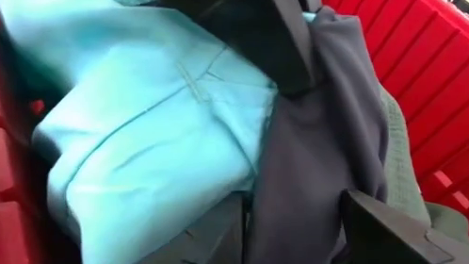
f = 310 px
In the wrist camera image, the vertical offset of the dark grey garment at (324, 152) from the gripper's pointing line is 2.1 cm up.
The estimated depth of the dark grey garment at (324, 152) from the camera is 10.3 cm.
